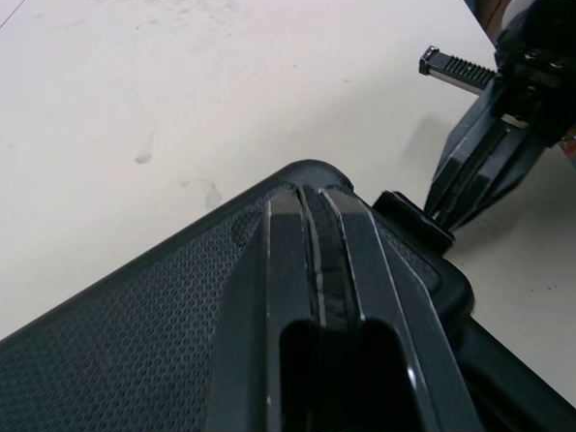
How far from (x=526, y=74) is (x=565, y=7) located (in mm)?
27

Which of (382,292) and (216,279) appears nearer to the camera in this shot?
(382,292)

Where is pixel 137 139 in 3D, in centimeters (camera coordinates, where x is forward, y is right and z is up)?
(26.5, -10.5, 5.3)

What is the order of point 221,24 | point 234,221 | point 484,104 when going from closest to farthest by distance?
1. point 234,221
2. point 484,104
3. point 221,24

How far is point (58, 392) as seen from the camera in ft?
0.312

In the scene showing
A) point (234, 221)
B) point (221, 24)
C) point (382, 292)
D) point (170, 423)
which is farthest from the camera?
point (221, 24)

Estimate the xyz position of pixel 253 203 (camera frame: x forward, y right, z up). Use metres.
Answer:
(0.121, -0.011, 0.004)

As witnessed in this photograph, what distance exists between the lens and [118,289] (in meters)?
0.109

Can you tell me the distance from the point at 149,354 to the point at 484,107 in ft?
0.536

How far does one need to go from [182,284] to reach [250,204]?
0.033m

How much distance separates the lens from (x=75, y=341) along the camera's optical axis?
103 millimetres

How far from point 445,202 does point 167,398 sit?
0.415ft

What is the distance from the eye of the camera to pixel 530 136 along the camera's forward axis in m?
0.158

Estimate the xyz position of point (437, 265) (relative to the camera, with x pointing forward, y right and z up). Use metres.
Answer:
(0.104, 0.041, -0.014)

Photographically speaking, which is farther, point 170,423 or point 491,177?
point 491,177

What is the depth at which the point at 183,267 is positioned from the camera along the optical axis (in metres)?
0.106

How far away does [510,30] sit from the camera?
148 millimetres

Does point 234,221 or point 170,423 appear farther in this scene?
point 234,221

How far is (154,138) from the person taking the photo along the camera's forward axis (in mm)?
264

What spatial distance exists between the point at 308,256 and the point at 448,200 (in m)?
0.111

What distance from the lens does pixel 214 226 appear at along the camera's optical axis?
116 mm

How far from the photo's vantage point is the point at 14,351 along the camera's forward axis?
0.354 ft

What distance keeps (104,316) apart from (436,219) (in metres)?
0.128
